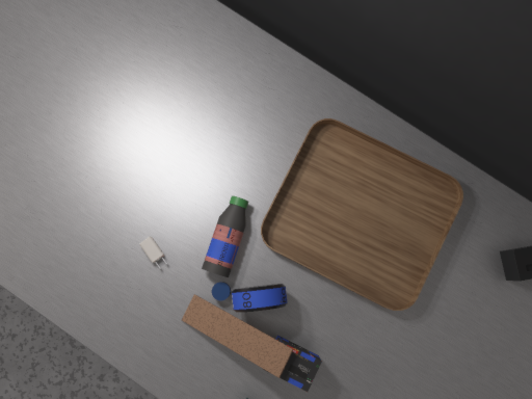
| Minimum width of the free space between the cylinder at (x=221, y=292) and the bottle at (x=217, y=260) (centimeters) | 1.0 |
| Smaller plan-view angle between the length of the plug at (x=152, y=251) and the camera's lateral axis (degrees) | 54 |
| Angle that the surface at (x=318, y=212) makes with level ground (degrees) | 0 |
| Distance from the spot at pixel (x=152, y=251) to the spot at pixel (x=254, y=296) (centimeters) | 19.4 |
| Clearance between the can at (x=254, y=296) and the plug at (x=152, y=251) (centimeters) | 11.9 |
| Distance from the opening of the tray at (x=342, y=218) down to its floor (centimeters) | 2.6 |
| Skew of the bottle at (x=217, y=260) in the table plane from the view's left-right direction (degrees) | 72 |
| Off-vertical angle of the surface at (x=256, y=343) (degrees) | 68 |
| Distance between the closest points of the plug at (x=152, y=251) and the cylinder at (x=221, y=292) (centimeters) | 8.4 |
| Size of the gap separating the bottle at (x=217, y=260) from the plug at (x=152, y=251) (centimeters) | 5.9 |
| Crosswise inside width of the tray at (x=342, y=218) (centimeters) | 23.5 |
